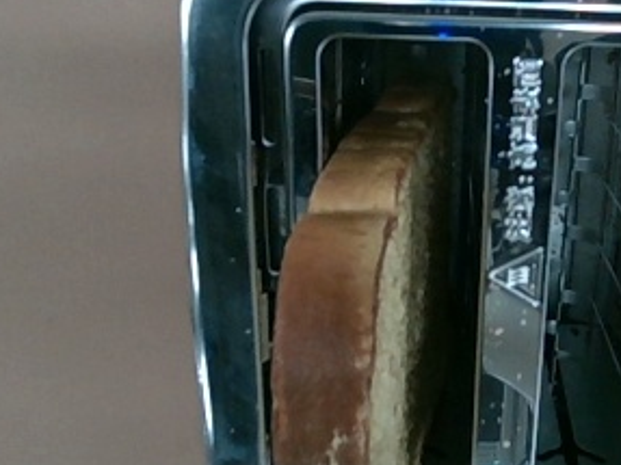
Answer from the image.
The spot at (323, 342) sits 15.4 cm from the camera.
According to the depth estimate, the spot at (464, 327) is 20.2 cm from the camera.
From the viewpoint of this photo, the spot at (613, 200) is 30.0 cm away.
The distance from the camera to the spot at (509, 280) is 18.7 cm.
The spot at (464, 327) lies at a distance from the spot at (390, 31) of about 7.4 cm.
